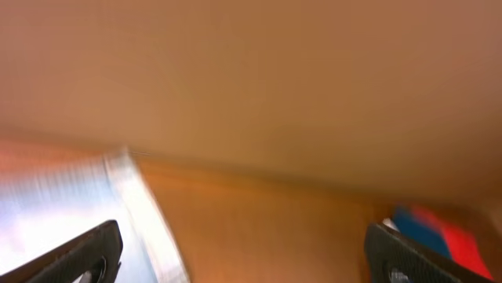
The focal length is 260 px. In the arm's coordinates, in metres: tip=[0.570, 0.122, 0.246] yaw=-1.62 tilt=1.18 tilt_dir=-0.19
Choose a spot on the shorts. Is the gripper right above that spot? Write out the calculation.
Shorts: at (54, 196)
Spot straight below the gripper: below the image
Offset right in the image ~ -0.165 m
Offset up in the image ~ 0.114 m
Image right, in the arm's axes = (cos(yaw), sin(yaw)) = (cos(-1.62), sin(-1.62)) = (-0.049, -0.999)
Image up, in the arm's axes = (-sin(yaw), cos(yaw)) = (0.999, -0.049)
Move = offset right * image right + offset up * image up = -0.165 * (-0.049, -0.999) + 0.114 * (0.999, -0.049) = (0.122, 0.159) m
Goal = tip + move = (0.570, 0.122) + (0.122, 0.159) = (0.692, 0.281) m
Length of the move = sqrt(0.122**2 + 0.159**2) = 0.200 m
Lined up (within 0.02 m)? 0.200 >= 0.02, so no
